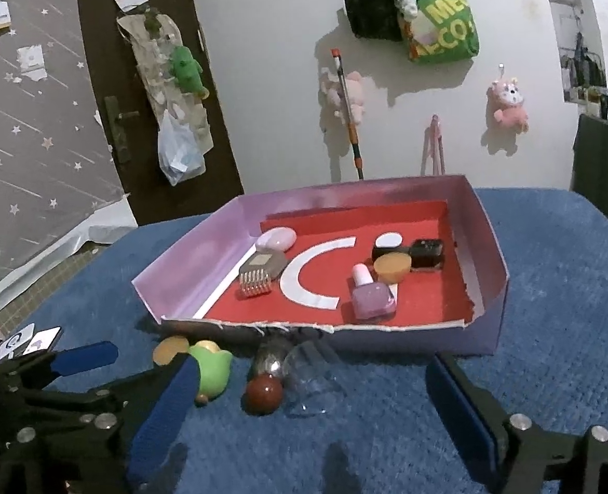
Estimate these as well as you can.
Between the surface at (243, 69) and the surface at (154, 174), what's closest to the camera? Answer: the surface at (154, 174)
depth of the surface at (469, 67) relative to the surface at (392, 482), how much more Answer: 0.999m
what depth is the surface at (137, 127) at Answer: 1.047m
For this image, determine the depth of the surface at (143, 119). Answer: 1.073m
